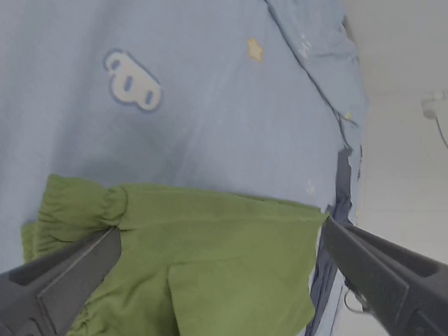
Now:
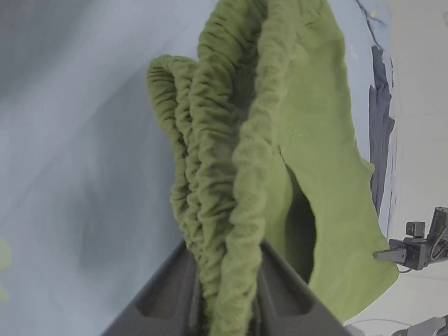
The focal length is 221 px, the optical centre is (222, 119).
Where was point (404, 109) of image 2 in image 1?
[369, 203]
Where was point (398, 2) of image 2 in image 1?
[378, 83]
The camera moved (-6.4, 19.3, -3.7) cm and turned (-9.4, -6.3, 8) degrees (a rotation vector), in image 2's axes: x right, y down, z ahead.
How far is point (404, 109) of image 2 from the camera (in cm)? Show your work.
Match in image 1: (369, 203)
Lens distortion: too large to triangulate
Estimated depth: about 91.8 cm
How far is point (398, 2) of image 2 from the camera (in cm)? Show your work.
Match in image 1: (378, 83)
Lens distortion: too large to triangulate
Estimated depth: about 109.6 cm
